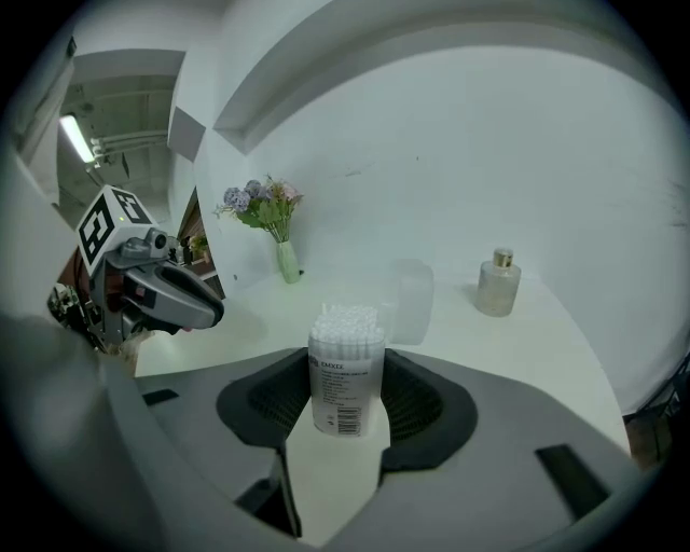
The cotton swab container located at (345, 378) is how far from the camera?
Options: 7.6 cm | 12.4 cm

7.6 cm

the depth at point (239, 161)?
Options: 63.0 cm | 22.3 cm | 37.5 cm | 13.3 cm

63.0 cm

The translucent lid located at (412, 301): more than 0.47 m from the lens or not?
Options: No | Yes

No

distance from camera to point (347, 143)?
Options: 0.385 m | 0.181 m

0.385 m

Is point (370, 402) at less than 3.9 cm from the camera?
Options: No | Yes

No

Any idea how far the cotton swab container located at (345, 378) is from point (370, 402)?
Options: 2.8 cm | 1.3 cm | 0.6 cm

2.8 cm

